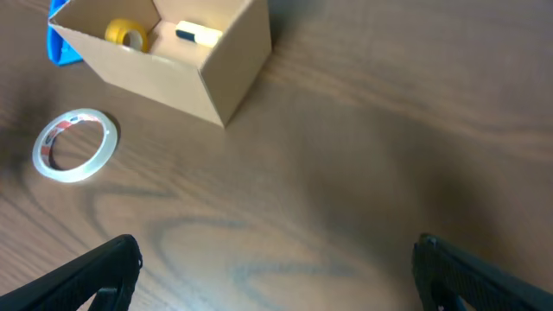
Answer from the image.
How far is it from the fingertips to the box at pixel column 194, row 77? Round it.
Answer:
It measures 8 in.
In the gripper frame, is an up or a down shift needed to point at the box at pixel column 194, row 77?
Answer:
Move the gripper up.
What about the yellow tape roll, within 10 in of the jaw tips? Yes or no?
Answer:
No
